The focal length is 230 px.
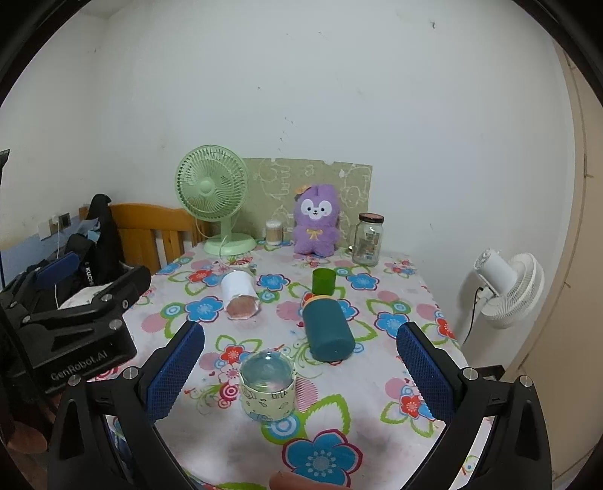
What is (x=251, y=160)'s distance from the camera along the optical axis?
73.8 cm

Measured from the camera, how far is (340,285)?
1.803 feet

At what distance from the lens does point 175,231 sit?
2.776 feet

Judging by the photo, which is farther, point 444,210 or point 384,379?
point 444,210

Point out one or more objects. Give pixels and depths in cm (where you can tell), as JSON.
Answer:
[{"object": "floral tablecloth", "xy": [339, 425], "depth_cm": 22.3}, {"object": "cotton swab tub", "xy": [274, 230], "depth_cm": 76.7}, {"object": "teal cup", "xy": [327, 328], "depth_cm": 32.6}, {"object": "white-wrapped cup", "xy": [239, 296], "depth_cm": 38.6}, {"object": "small green cup", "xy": [323, 280], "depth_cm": 48.7}, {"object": "white fan", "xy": [508, 280]}]

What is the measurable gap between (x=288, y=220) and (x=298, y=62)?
571mm

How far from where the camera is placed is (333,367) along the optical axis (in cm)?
31.6

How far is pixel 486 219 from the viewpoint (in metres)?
0.660

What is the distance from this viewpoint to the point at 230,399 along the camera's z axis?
251 millimetres

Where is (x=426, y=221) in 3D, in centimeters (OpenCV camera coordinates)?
(43.9, -12.4, 71.4)

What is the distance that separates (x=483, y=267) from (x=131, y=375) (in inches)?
32.73

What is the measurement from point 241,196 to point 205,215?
12.4cm

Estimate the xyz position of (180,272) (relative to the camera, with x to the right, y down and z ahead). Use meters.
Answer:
(-0.323, 0.040, 0.567)

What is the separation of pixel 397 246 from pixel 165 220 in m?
0.899

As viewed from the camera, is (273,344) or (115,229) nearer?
(273,344)

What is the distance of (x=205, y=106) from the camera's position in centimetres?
67.2

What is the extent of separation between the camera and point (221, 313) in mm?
426

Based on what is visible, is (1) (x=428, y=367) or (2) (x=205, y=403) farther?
(2) (x=205, y=403)
